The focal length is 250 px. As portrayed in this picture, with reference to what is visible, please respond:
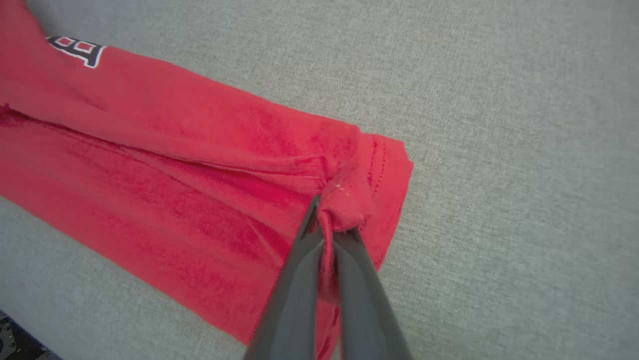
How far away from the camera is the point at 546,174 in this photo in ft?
0.435

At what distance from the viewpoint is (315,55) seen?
0.169 m

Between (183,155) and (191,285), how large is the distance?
76 millimetres

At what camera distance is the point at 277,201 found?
0.139 metres

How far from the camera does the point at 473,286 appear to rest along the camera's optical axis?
0.402 ft

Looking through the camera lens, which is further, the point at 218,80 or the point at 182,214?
the point at 218,80

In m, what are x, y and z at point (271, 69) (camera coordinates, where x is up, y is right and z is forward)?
(0.076, -0.032, 0.169)

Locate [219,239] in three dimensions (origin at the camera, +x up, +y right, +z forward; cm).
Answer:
(-3.5, -5.7, 14.2)

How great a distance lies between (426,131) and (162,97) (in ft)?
0.565

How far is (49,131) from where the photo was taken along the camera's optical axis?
0.172 metres

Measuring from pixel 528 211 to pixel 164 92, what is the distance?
232mm

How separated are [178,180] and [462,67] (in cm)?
19.4

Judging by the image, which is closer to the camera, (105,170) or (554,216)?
(554,216)

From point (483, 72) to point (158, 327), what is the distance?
25.4 cm

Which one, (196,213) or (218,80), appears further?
(218,80)

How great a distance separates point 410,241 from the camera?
0.429 feet

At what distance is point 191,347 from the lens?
13.5 centimetres

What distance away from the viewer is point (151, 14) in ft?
0.652

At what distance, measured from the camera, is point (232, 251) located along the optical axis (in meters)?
0.140

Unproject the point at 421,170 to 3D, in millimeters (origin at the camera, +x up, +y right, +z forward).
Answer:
(5, 59, 139)

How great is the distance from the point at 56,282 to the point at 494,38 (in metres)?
0.340
